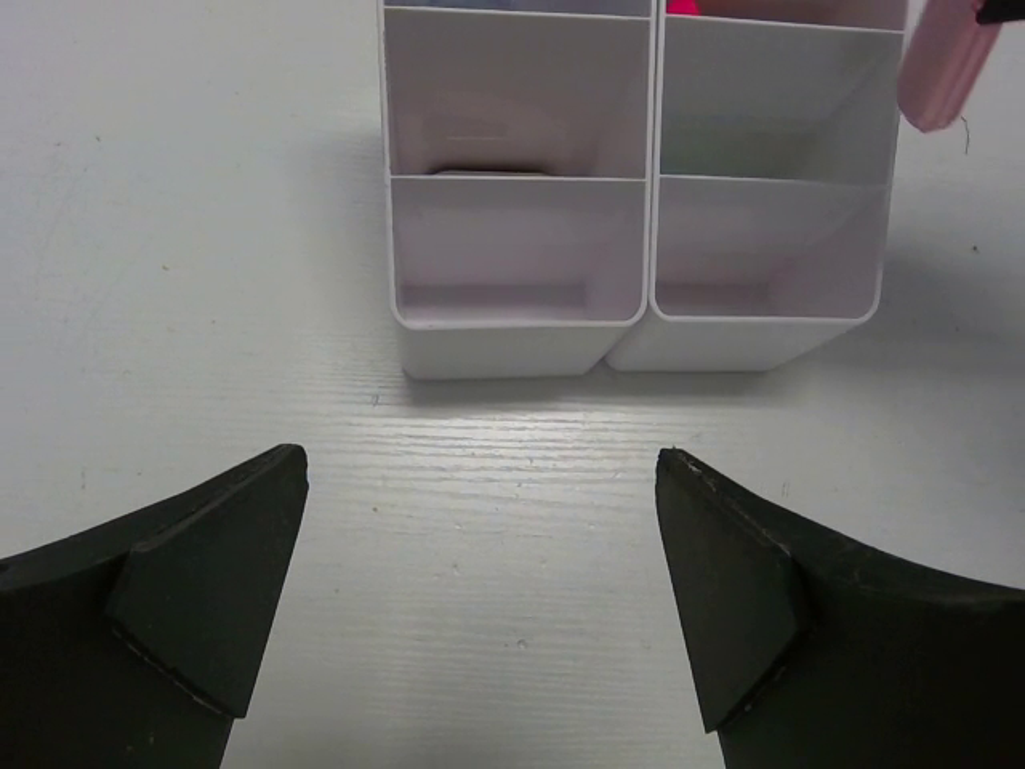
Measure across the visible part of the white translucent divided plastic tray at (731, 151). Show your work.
True size: about 18.8 cm
Edge pixels: (388, 189), (888, 189)
Size in pixels = 888 - 388 = 500 px
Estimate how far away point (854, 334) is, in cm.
32.5
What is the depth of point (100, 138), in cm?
30.7
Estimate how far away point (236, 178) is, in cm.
30.9
